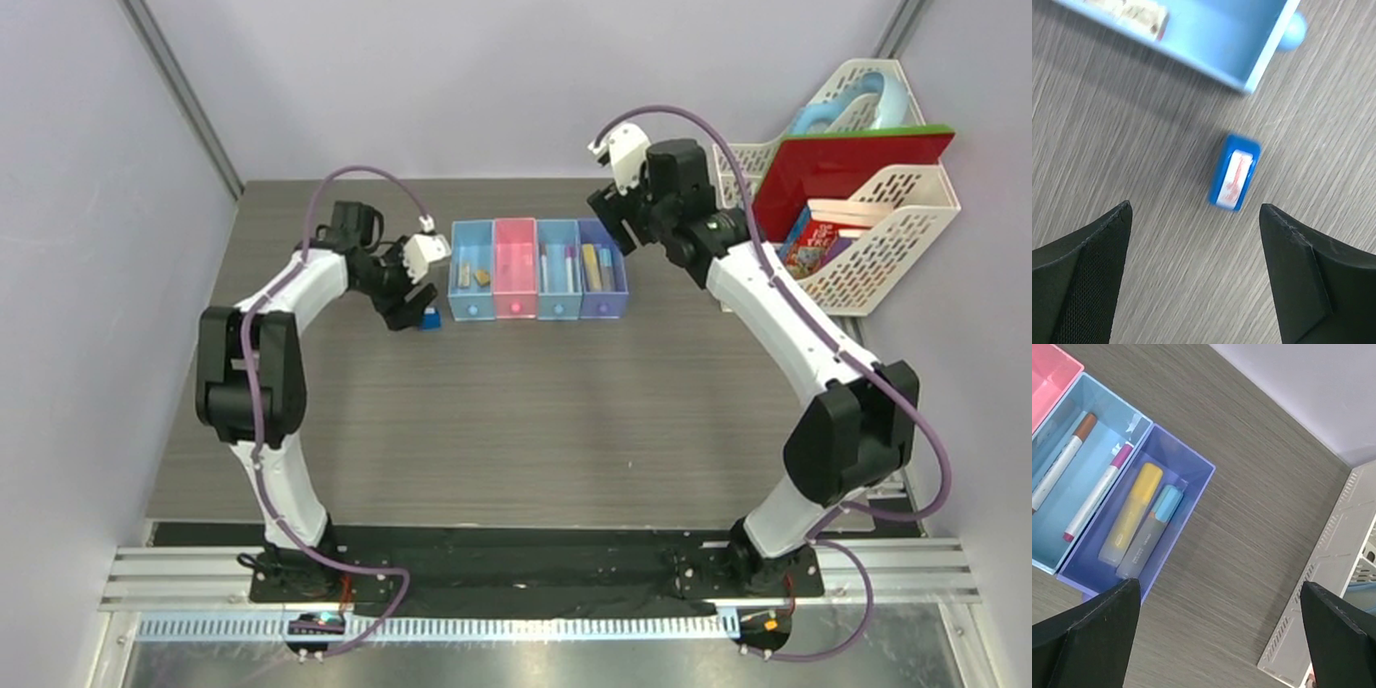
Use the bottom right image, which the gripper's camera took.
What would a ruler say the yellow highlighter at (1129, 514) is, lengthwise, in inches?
4.6 inches end to end.
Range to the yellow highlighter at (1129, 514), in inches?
Close to 13.8 inches.
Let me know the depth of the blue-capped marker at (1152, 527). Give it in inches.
It's about 14.2 inches away.
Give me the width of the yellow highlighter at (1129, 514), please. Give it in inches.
Somewhere near 0.9 inches.
